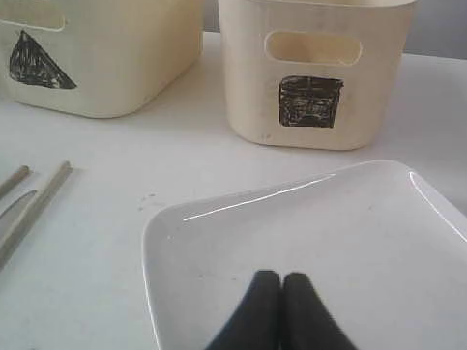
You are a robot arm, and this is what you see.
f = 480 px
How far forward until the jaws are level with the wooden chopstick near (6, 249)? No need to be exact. 20 centimeters.
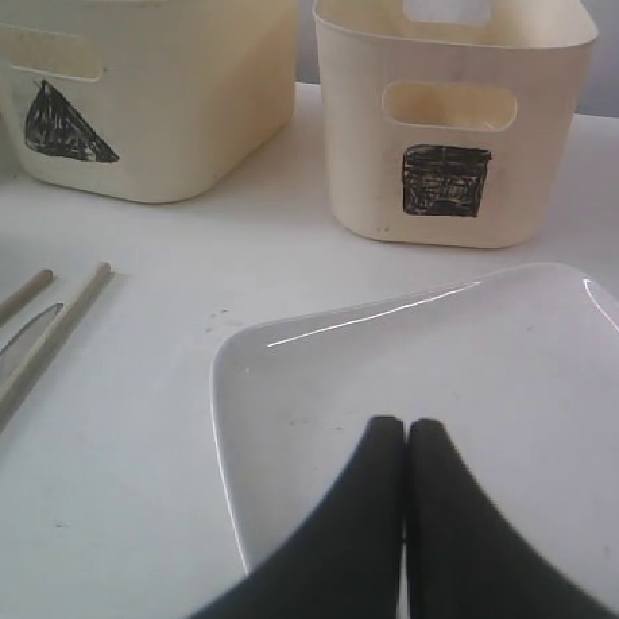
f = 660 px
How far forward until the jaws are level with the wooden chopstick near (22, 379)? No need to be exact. 21 centimeters.
